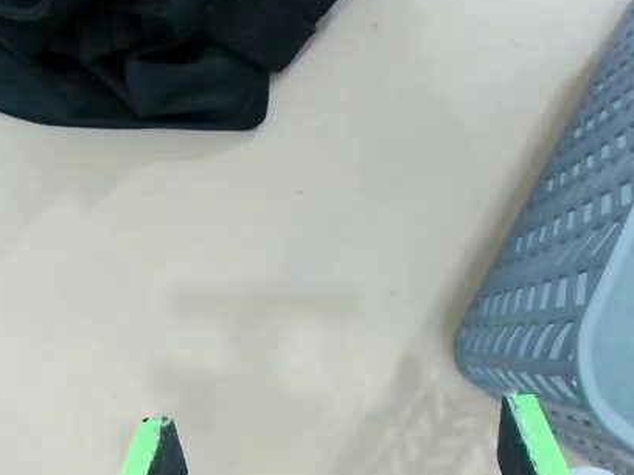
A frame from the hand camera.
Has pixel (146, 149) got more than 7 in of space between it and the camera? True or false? true
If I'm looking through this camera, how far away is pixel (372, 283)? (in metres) 0.256 m, roughly.
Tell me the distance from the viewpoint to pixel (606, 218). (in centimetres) Around 15.9 cm.
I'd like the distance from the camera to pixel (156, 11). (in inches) It's about 7.7 in away.
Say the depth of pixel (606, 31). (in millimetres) Roughly 301 mm from the viewpoint.
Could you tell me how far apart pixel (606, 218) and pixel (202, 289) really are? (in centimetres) Around 16.7 cm.
